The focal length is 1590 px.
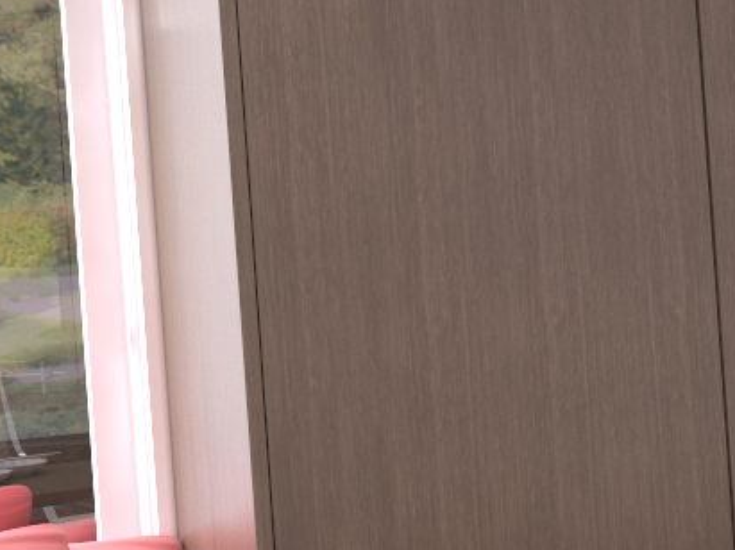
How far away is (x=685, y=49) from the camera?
7.49 feet

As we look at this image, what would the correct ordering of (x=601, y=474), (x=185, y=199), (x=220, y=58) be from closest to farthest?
(x=220, y=58), (x=601, y=474), (x=185, y=199)

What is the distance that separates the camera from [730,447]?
7.52ft

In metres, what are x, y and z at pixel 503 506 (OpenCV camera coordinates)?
(0.19, 0.32, 2.19)

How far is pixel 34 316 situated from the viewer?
2.71 meters

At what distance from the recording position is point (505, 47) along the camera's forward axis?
2.20 metres

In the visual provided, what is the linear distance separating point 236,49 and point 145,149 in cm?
61

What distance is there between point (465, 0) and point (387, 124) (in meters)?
0.21

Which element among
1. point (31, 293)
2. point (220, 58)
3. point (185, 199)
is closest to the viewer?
point (220, 58)

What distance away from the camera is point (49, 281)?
2.72m

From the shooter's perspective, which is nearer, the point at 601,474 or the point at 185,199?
the point at 601,474

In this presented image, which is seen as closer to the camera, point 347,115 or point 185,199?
point 347,115

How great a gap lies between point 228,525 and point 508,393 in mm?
441

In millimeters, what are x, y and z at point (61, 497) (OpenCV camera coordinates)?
(-525, 382, 2719)

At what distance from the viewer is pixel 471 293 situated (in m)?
2.18

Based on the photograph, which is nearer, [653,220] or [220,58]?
[220,58]

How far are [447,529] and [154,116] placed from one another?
871mm

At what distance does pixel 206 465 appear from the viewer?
2369 millimetres

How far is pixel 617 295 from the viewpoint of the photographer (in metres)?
2.24

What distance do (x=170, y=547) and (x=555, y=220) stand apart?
0.86 m

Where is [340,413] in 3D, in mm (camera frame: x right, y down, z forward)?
(-36, 185, 2119)

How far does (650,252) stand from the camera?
2.26m

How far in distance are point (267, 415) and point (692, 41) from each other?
0.82m
